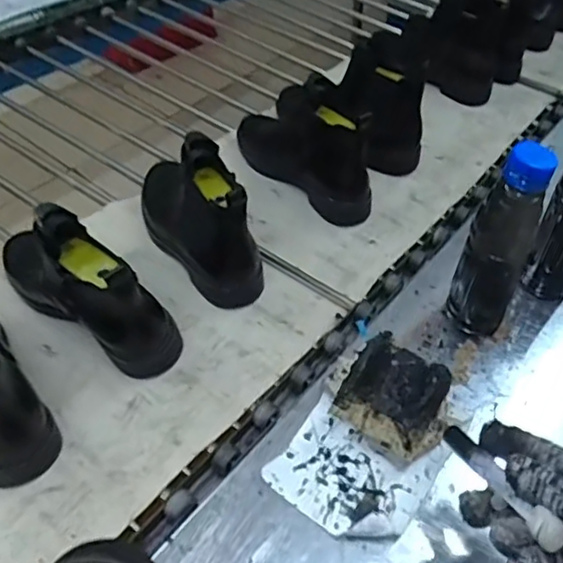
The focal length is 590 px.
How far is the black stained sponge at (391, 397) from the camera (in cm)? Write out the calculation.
Edge pixels: (337, 369), (436, 446)
Physical size ≈ 11.2 cm
Size in pixels = √((436 − 337)² + (446 − 369)²) = 125 px
Depth = focal length × physical size ÷ size in pixels = 590 × 11.2 ÷ 125 = 52.9 cm
